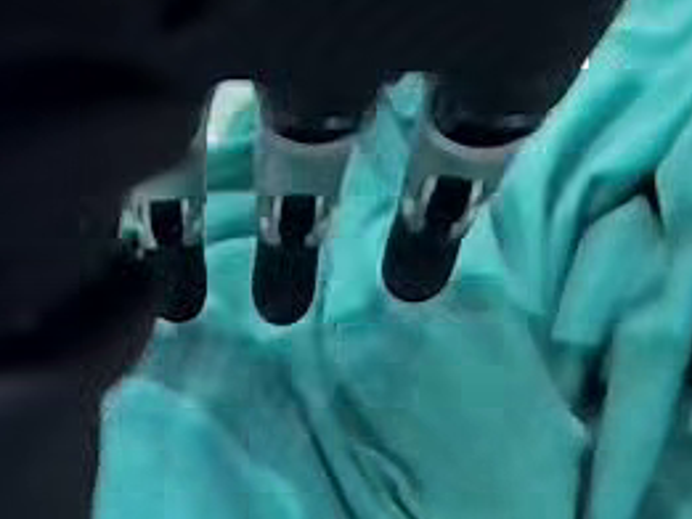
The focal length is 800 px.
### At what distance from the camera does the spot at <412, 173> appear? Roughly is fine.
around 5 inches

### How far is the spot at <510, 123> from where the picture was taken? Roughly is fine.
around 4 inches

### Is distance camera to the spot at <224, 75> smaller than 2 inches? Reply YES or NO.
NO

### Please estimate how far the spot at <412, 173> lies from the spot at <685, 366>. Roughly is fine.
around 4 inches

